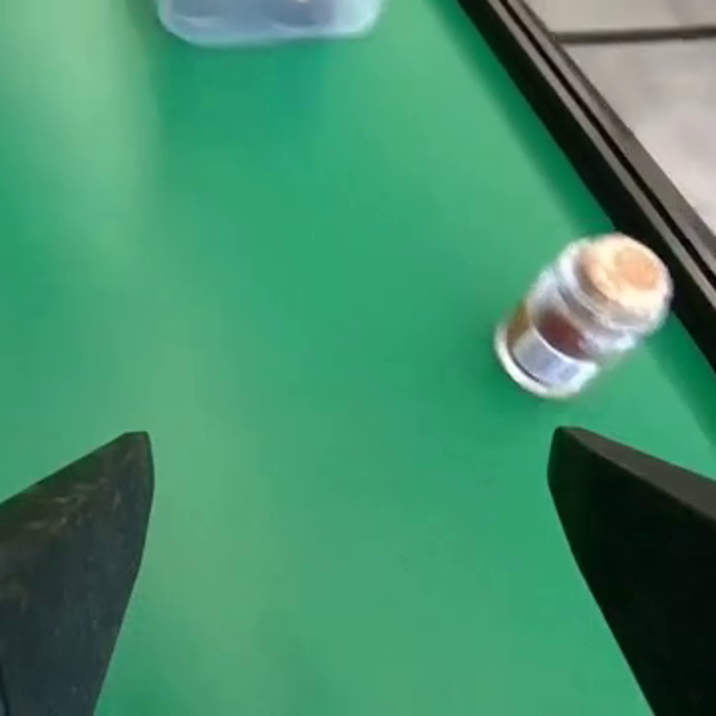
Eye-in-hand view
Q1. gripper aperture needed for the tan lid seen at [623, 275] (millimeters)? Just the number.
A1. 31

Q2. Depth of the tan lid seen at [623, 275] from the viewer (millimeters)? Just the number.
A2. 213

